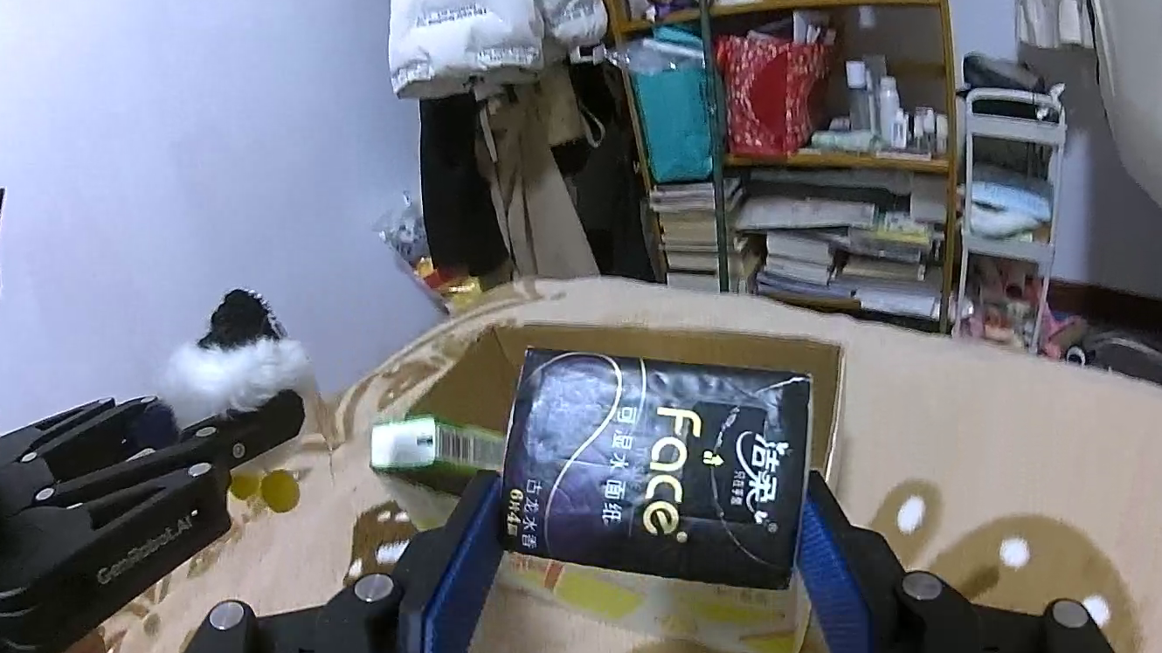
With the gripper camera view in mind, would the dark tissue pack at 672,470 be narrower than 0.8 in? Answer yes or no. no
Does the dark tissue pack at 672,470 lie farther from the camera than the cardboard box at 764,623, or closer to it? closer
in the picture, is the dark tissue pack at 672,470 down or up relative to the cardboard box at 764,623? up
